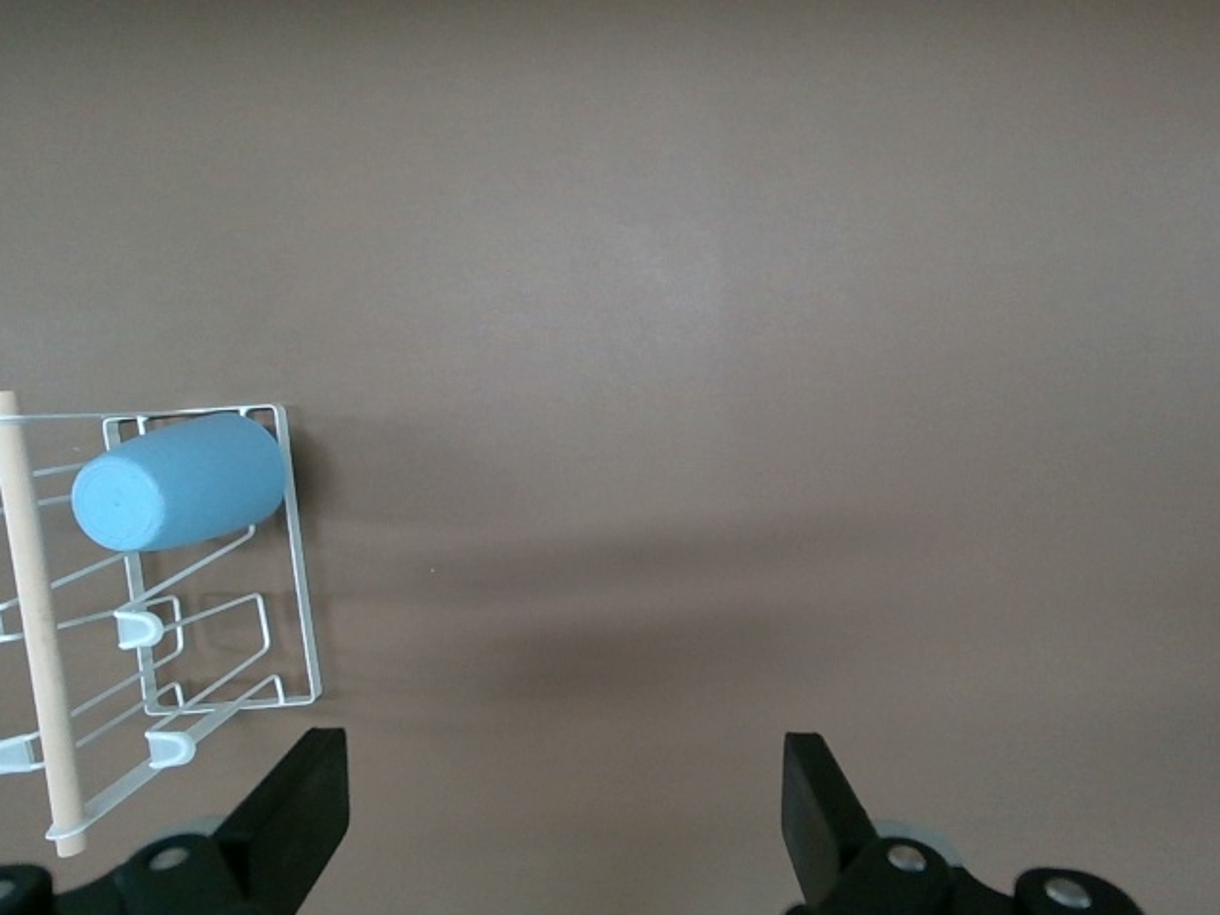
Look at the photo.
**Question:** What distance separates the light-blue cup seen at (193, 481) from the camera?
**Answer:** 42.4 centimetres.

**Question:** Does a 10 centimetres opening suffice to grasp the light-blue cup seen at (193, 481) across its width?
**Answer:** Yes.

